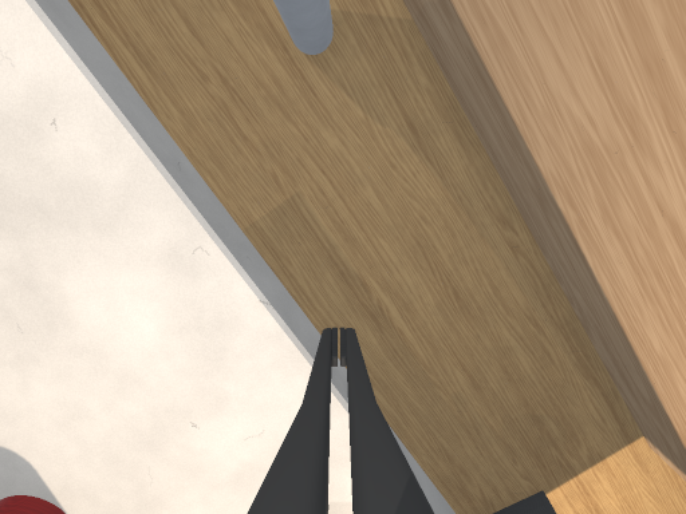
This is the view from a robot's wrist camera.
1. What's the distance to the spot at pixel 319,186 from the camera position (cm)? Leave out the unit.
82.7
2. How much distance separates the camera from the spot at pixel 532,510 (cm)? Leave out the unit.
101.3
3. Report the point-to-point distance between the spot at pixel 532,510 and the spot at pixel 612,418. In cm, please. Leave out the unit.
35.0
